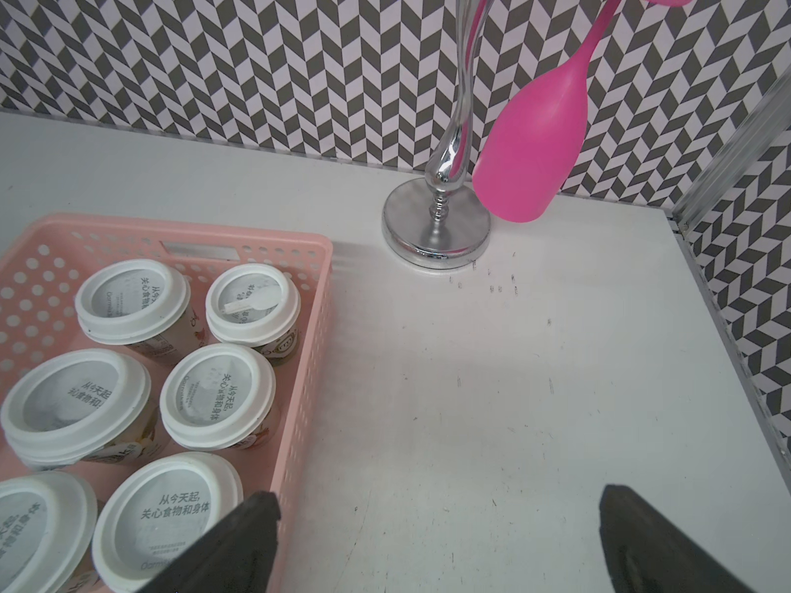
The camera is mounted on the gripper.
Measured sideways from the fingers, the position of the yogurt cup at column 82, row 408 is 9.1 inches left.
From the hand's current position, the broad white lid at column 174, row 499 is to the left.
Laterally, the small white spoon lies away from the gripper tips by 5.3 inches left.
